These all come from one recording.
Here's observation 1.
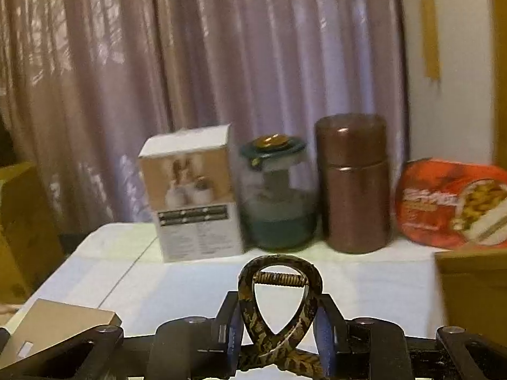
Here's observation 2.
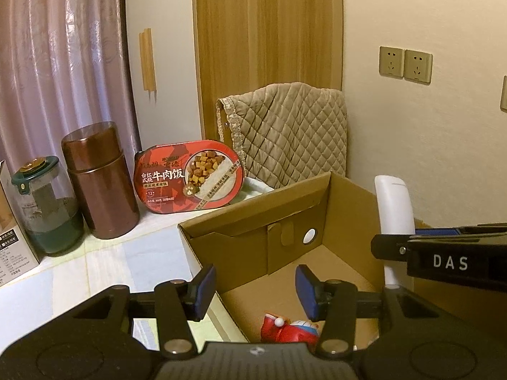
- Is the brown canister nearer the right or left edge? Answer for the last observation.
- left
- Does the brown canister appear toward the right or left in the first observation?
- right
